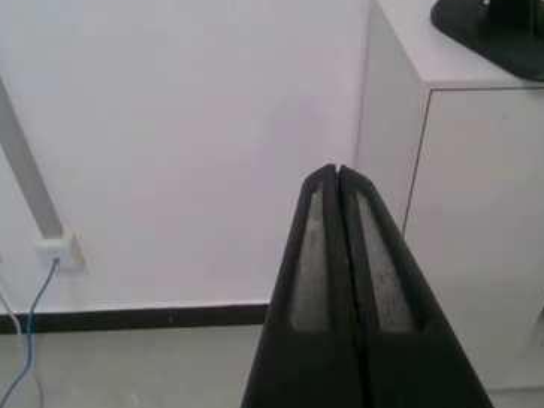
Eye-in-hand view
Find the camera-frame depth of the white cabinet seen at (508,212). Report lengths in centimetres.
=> ~61.1 cm.
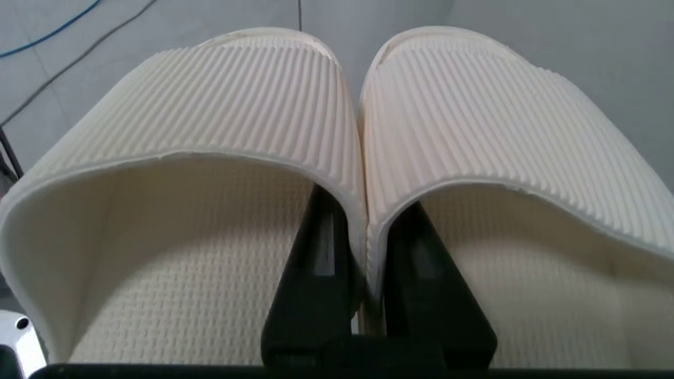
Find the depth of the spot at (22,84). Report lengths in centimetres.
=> ~82.7 cm.
